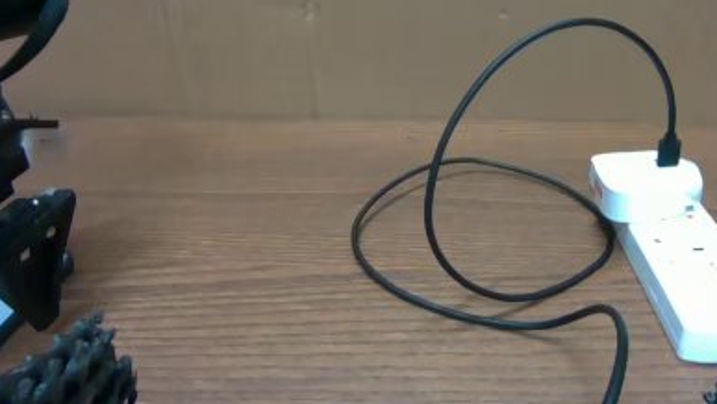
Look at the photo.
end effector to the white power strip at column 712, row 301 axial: 20.4 centimetres
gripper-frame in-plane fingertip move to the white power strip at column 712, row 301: right: 15.8 centimetres, down: 15.3 centimetres
